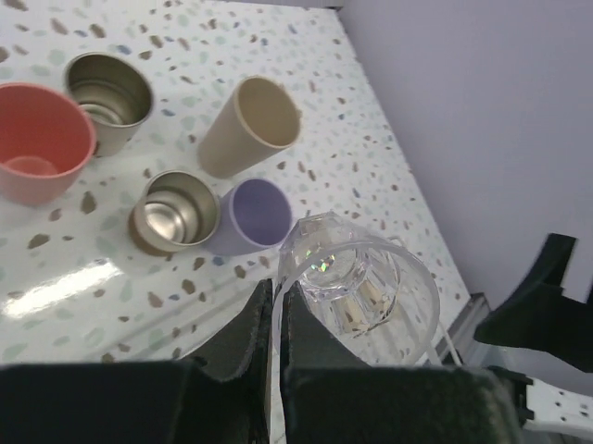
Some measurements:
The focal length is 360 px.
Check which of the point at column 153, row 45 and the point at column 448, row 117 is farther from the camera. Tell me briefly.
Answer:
The point at column 448, row 117 is further away.
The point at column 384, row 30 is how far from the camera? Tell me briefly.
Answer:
77.9 cm from the camera.
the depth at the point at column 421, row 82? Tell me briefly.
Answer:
I'd estimate 76.4 cm.
